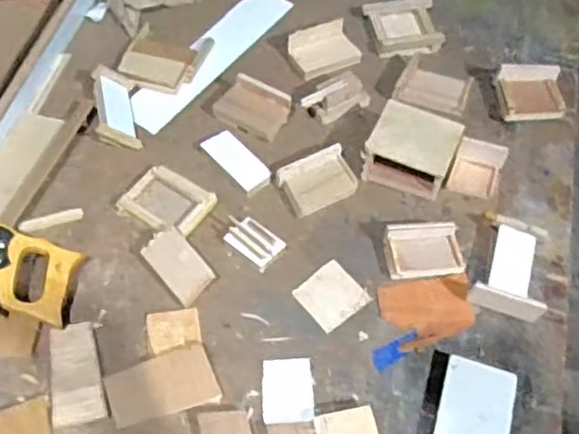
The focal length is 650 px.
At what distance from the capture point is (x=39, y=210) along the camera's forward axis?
0.809 meters

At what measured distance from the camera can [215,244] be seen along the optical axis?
0.799 metres

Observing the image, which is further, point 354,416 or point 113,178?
point 113,178

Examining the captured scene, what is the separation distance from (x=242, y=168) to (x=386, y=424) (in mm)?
365

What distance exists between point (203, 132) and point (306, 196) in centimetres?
17.6

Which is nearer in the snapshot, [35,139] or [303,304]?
[303,304]

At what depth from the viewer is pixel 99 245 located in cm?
80.2

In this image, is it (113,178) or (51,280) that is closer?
(51,280)

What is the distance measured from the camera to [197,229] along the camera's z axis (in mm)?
809

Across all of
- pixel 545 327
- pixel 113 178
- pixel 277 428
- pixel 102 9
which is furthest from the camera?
pixel 102 9

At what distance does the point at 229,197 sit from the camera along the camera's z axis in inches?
33.50

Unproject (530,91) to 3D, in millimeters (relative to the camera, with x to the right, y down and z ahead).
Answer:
(333, -174, 926)

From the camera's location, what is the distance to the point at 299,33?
0.971 metres

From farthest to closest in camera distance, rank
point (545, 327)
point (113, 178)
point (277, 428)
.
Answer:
point (113, 178)
point (545, 327)
point (277, 428)

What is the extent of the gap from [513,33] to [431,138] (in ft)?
1.024

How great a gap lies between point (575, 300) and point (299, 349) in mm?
1263

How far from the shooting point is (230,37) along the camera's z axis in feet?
3.209

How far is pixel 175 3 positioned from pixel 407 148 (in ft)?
1.480

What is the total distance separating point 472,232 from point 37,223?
0.541m

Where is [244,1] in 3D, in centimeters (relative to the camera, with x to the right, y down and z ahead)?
(-7.1, -33.5, 102.5)

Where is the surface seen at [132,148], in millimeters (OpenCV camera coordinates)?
(-212, -93, 875)

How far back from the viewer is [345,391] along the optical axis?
0.715m

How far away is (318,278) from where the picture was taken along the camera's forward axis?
0.787 meters
